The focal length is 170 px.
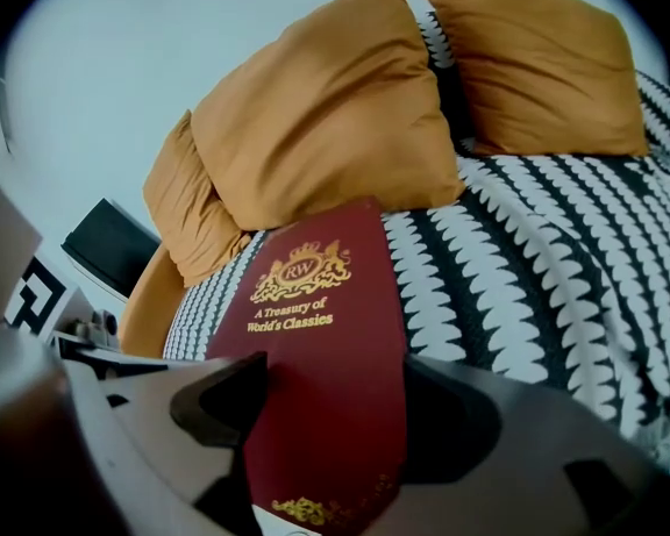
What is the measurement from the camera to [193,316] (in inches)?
14.39

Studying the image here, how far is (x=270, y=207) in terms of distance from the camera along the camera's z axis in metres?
0.281

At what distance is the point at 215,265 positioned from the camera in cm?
41.1

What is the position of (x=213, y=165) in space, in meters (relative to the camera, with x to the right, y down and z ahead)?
(-0.253, -0.215, 0.291)

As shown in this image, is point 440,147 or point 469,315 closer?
point 469,315

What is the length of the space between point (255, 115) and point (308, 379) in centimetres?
30.7

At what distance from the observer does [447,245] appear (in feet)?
0.546

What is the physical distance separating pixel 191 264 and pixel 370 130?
0.533m

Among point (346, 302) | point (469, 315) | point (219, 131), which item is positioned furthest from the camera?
point (219, 131)

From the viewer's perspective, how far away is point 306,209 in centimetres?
26.3

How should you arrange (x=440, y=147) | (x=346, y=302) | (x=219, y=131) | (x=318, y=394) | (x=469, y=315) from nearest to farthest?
(x=318, y=394)
(x=346, y=302)
(x=469, y=315)
(x=440, y=147)
(x=219, y=131)

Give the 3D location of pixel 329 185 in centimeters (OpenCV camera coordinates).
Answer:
(-0.7, -10.8, 21.6)

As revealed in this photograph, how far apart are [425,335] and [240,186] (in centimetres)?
36.2

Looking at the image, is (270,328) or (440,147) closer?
(270,328)

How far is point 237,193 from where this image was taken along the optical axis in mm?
304

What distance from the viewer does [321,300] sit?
0.108 meters

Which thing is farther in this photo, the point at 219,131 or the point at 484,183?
the point at 219,131

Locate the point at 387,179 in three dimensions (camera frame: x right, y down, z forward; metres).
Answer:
(0.063, -0.104, 0.190)

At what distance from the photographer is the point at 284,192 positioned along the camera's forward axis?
24.6 cm

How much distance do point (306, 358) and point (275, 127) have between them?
0.262 m

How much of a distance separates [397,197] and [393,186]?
0.64 inches

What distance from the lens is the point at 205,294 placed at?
39.0 cm
